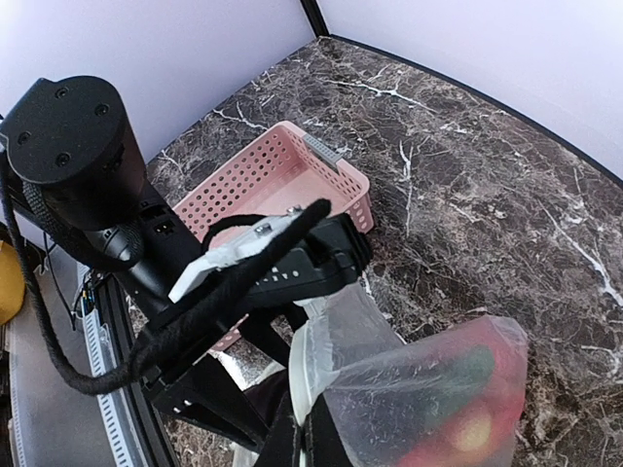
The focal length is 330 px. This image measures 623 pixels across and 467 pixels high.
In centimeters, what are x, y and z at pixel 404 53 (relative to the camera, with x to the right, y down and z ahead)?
(21.5, -37.9, 61.0)

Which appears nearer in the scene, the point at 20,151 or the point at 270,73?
the point at 20,151

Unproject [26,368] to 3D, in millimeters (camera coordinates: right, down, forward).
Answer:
(-663, 322, 566)

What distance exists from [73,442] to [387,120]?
0.797 metres

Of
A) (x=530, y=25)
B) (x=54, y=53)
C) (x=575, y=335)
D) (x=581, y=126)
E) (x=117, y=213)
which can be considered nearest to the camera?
(x=117, y=213)

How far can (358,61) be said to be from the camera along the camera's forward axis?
2.120 ft

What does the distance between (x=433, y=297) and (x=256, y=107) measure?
0.543m

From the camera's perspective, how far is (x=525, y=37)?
1.121 ft

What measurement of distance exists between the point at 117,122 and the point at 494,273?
1.258 feet

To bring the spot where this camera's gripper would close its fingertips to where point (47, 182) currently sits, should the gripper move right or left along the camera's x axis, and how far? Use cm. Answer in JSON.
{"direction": "left", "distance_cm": 9.7}

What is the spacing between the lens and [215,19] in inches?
26.14

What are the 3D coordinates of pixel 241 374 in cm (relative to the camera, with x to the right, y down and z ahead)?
(-7.7, 17.7, 39.3)

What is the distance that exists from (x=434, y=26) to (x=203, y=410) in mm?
636

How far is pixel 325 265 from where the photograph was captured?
11.7 centimetres

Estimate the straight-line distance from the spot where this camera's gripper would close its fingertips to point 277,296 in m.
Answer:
0.052

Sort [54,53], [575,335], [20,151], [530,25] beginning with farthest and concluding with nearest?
[54,53]
[530,25]
[575,335]
[20,151]

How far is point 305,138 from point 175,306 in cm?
34.8

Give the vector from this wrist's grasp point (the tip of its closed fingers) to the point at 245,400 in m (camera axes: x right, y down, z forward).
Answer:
(-0.028, 0.030, 0.055)

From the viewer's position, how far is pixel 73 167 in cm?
10.4

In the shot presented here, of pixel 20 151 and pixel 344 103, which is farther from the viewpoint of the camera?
pixel 344 103

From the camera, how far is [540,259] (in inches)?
12.76

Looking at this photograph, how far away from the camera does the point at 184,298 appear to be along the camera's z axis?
152 millimetres

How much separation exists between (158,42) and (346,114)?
47.0 centimetres

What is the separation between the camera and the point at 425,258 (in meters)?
0.384

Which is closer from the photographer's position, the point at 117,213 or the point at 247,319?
the point at 117,213

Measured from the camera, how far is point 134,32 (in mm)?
584

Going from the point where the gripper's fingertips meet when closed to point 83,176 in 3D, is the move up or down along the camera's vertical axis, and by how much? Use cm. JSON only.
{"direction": "up", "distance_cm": 7.4}
